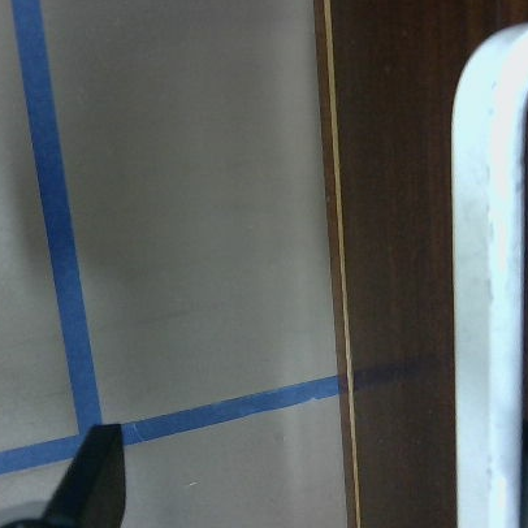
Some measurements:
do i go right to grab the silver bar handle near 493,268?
Yes

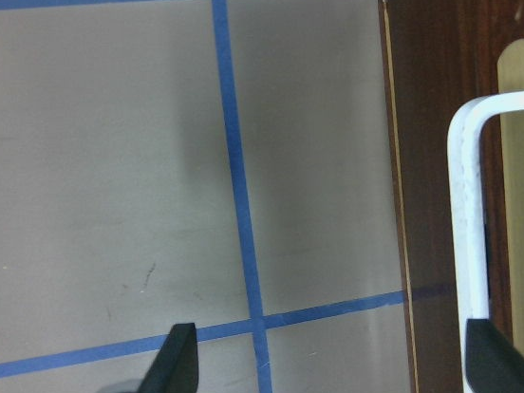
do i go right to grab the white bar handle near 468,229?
Yes

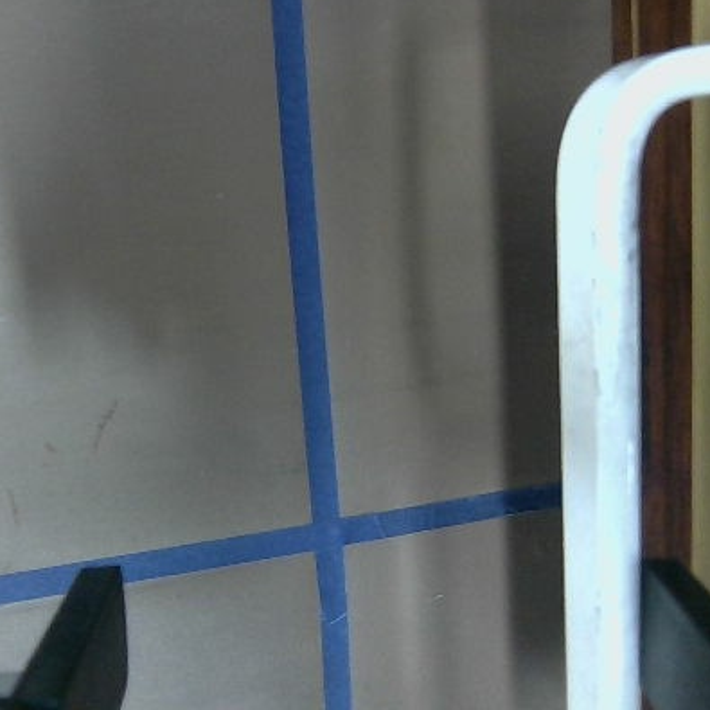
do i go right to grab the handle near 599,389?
Yes

